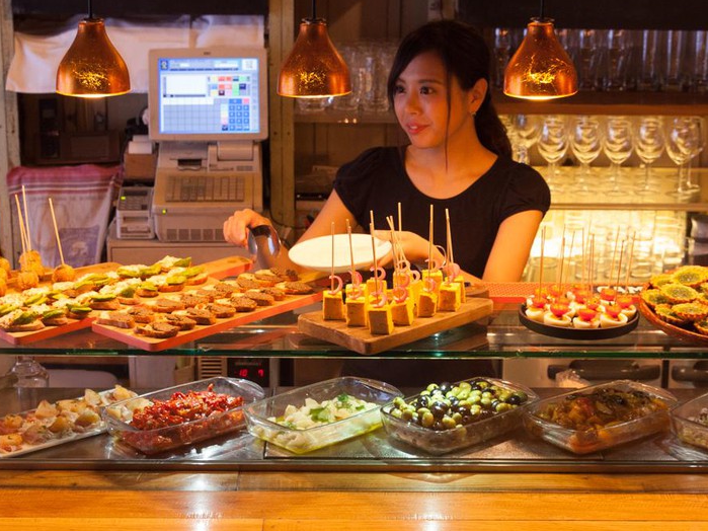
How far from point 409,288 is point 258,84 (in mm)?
2260

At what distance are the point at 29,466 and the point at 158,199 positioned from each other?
2204 mm

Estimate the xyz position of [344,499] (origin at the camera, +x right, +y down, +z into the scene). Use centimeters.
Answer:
(-2, 45, 256)

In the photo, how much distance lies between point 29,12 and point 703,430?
10.3ft

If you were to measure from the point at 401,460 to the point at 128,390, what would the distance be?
62 cm

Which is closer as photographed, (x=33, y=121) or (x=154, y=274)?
(x=154, y=274)

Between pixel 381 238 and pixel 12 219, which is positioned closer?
pixel 381 238

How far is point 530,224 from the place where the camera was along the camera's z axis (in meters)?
3.76

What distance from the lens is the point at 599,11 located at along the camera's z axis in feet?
16.0

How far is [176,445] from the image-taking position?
2707 mm

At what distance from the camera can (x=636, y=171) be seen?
5.13 meters

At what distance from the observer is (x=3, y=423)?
9.12 ft

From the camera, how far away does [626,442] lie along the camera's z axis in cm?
271

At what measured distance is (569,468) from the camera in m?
2.65

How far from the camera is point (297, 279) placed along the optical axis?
3.01 m

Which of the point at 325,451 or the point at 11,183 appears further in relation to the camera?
the point at 11,183

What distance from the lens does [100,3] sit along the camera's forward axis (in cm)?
485

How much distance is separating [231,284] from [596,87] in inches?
94.1

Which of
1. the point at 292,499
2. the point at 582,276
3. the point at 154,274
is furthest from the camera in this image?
the point at 582,276

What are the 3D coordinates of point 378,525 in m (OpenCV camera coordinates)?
(0.04, 0.48, 2.45)

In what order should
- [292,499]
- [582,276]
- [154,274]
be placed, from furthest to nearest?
[582,276], [154,274], [292,499]

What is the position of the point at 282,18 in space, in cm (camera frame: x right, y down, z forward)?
(-26, -89, 493)

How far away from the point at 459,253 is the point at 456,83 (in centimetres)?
49
